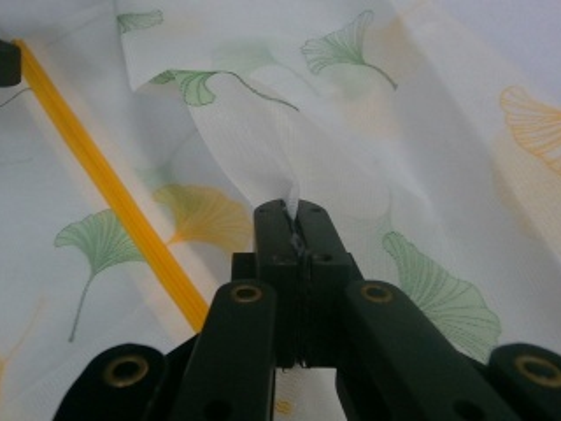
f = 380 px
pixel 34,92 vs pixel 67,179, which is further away Pixel 34,92
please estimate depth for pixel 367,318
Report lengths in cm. 6.8 cm
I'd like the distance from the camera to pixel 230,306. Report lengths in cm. 7.0 cm
